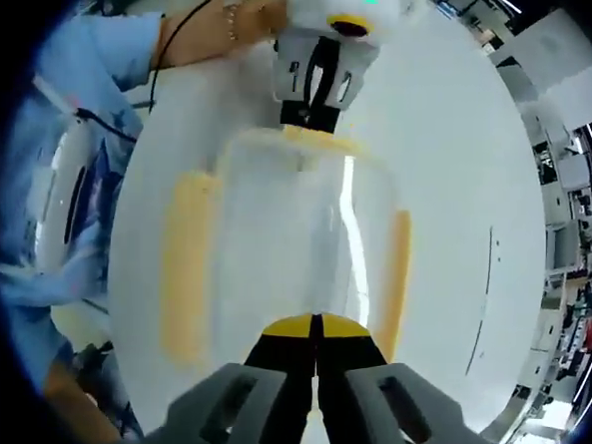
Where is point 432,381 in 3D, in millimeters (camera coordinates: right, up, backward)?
(206, -253, -204)

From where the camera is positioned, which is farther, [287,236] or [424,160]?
[424,160]

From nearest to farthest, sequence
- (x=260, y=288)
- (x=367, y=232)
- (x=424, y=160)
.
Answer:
(x=260, y=288)
(x=367, y=232)
(x=424, y=160)

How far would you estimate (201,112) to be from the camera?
0.656 feet

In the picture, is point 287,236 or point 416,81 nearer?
point 287,236

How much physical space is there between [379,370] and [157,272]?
20.2 centimetres

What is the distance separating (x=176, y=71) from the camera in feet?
0.66

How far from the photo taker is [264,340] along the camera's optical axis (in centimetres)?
7.7

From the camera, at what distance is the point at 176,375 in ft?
0.51

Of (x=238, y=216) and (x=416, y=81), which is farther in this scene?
(x=416, y=81)

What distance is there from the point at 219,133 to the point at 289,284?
0.562 feet

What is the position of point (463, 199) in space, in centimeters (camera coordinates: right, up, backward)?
(26.1, 3.7, -25.3)

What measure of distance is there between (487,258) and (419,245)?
190mm

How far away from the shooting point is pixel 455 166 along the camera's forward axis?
0.850 ft

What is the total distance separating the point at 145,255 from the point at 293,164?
0.590 ft

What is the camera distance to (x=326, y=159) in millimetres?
217

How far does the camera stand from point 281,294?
19.0cm

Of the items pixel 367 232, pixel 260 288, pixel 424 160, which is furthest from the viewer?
pixel 424 160

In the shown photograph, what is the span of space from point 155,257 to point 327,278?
0.17 m

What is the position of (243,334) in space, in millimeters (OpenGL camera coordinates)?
(-53, -108, -178)

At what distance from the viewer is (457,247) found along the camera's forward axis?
0.779 feet

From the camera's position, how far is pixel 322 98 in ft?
0.48

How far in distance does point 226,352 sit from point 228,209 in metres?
0.14
